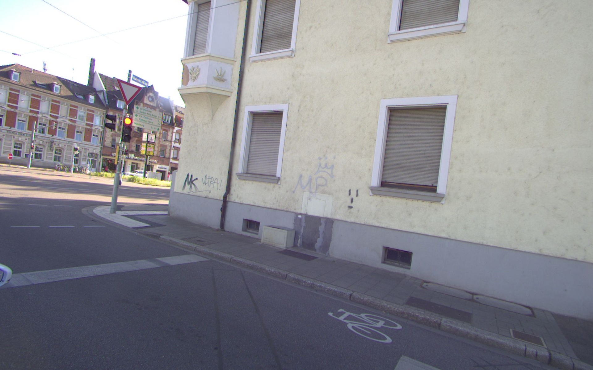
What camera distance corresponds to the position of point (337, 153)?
7.33 metres

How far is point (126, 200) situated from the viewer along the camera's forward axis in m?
15.2

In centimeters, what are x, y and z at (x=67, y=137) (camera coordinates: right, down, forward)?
(-3782, -889, 4995)

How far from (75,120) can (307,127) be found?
57.7 meters

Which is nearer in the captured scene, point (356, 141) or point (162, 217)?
point (356, 141)

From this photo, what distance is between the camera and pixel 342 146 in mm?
7268

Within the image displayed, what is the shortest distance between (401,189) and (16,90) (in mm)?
58724

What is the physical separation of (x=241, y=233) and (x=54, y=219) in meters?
4.80

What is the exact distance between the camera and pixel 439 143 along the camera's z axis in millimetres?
6271

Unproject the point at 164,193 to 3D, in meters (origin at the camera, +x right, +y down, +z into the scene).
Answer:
(-10.48, 0.04, 23.98)

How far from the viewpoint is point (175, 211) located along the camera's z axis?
1019 cm

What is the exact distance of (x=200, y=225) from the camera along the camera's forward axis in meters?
9.47

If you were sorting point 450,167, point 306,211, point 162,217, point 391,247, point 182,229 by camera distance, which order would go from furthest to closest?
point 162,217, point 182,229, point 306,211, point 391,247, point 450,167

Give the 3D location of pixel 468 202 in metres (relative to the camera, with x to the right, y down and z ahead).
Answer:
(3.26, 0.17, 5.85)

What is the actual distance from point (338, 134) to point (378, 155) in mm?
1122

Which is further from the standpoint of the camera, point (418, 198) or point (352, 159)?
point (352, 159)

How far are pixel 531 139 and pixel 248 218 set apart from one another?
21.5ft

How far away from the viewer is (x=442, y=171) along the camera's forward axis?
20.0ft

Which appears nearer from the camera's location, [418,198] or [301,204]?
[418,198]

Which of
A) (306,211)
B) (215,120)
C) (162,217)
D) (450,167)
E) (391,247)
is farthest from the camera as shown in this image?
(162,217)

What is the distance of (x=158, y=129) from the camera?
11.1m

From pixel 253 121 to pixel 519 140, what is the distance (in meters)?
6.41

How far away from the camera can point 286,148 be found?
26.5 ft
